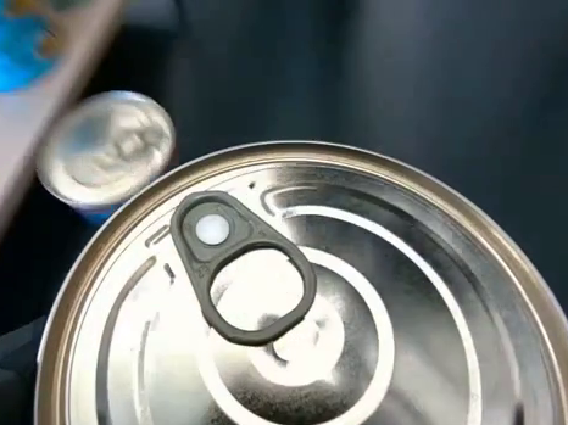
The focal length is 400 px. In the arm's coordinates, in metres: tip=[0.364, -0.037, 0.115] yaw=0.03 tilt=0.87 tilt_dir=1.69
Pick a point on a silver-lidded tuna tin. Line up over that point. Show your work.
Silver-lidded tuna tin: at (107, 150)
Spot straight below the gripper: (287, 292)
Offset right in the picture ≈ -0.108 m
Offset up in the picture ≈ 0.123 m
Picture right, in the arm's axes = (cos(yaw), sin(yaw)) = (cos(0.03), sin(0.03)) = (1.000, 0.030)
Picture up, in the arm's axes = (-sin(yaw), cos(yaw)) = (-0.030, 1.000)
Move = offset right · picture right + offset up · picture up = -0.108 · (1.000, 0.030) + 0.123 · (-0.030, 1.000) = (-0.112, 0.120) m
Target = tip + move = (0.364, -0.037) + (-0.112, 0.120) = (0.252, 0.083) m
Distance to move = √((-0.112)² + 0.120²) = 0.164 m
Lined up to begin with (within 0.02 m)? 0.164 ≥ 0.02, so no
